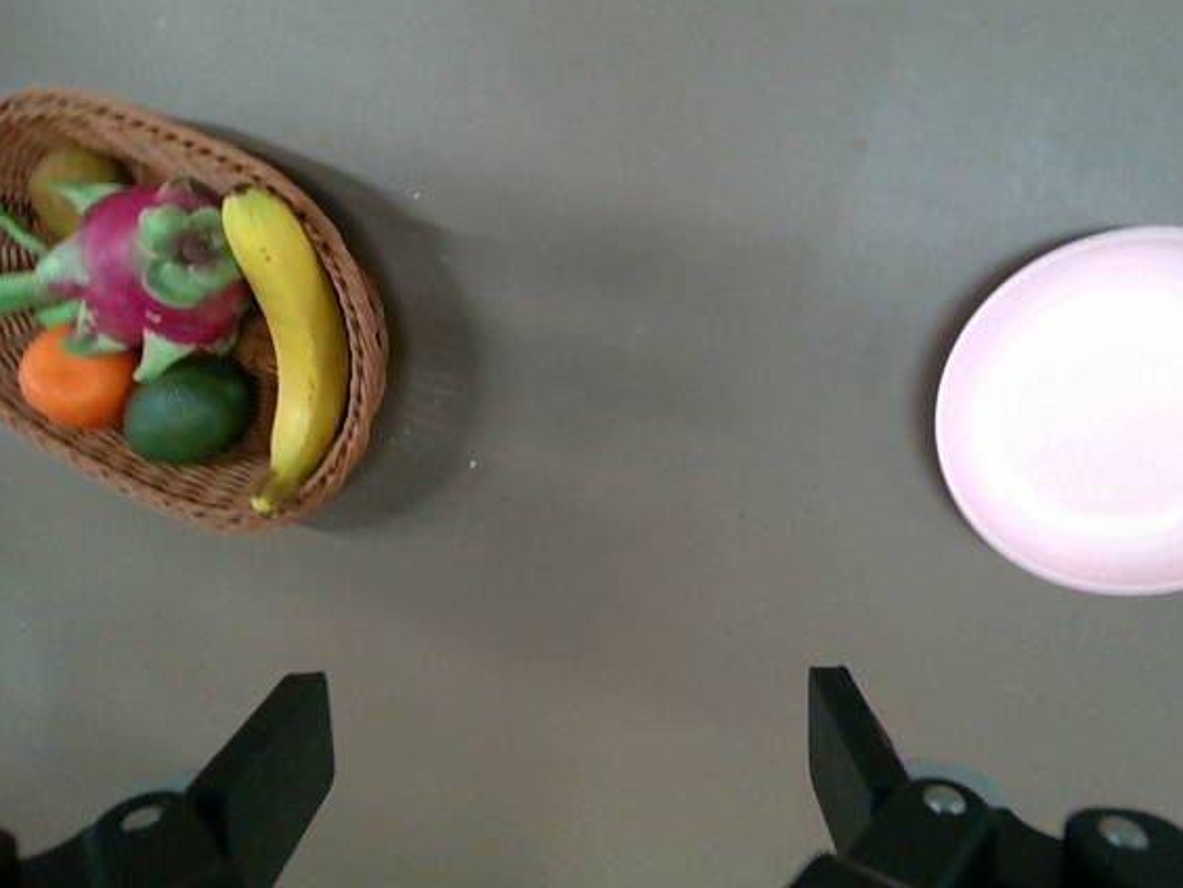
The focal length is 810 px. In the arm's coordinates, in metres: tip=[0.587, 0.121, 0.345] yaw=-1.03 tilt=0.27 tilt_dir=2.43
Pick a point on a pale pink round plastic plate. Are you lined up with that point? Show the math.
Pale pink round plastic plate: pixel (1114, 399)
Where the gripper would land: (745, 374)
Gap right in the picture ≈ 0.201 m
Gap up in the picture ≈ -0.004 m
Picture right, in the arm's axes = (cos(yaw), sin(yaw)) = (cos(-1.03), sin(-1.03)) = (0.515, -0.857)
Picture up, in the arm's axes = (-sin(yaw), cos(yaw)) = (0.857, 0.515)
Move = gap right × picture right + gap up × picture up = 0.201 × (0.515, -0.857) + (-0.004) × (0.857, 0.515) = (0.100, -0.174) m
Goal = tip + move = (0.587, 0.121) + (0.100, -0.174) = (0.687, -0.053) m
Length of the move = √(0.100² + (-0.174)²) = 0.201 m
Lined up (within 0.02 m)? 0.201 ≥ 0.02, so no
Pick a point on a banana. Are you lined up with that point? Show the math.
Banana: pixel (267, 238)
Where the gripper would land: (745, 374)
Gap right in the picture ≈ -0.248 m
Gap up in the picture ≈ 0.085 m
Picture right, in the arm's axes = (cos(yaw), sin(yaw)) = (cos(-1.03), sin(-1.03)) = (0.515, -0.857)
Picture up, in the arm's axes = (-sin(yaw), cos(yaw)) = (0.857, 0.515)
Move = gap right × picture right + gap up × picture up = -0.248 × (0.515, -0.857) + 0.085 × (0.857, 0.515) = (-0.055, 0.256) m
Goal = tip + move = (0.587, 0.121) + (-0.055, 0.256) = (0.532, 0.377) m
Length of the move = √((-0.055)² + 0.256²) = 0.262 m
Lined up (within 0.02 m)? 0.262 ≥ 0.02, so no
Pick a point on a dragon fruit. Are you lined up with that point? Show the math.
Dragon fruit: pixel (145, 278)
Where the gripper would land: (745, 374)
Gap right in the picture ≈ -0.313 m
Gap up in the picture ≈ 0.064 m
Picture right, in the arm's axes = (cos(yaw), sin(yaw)) = (cos(-1.03), sin(-1.03)) = (0.515, -0.857)
Picture up, in the arm's axes = (-sin(yaw), cos(yaw)) = (0.857, 0.515)
Move = gap right × picture right + gap up × picture up = -0.313 × (0.515, -0.857) + 0.064 × (0.857, 0.515) = (-0.106, 0.301) m
Goal = tip + move = (0.587, 0.121) + (-0.106, 0.301) = (0.481, 0.422) m
Length of the move = √((-0.106)² + 0.301²) = 0.319 m
Lined up (within 0.02 m)? 0.319 ≥ 0.02, so no
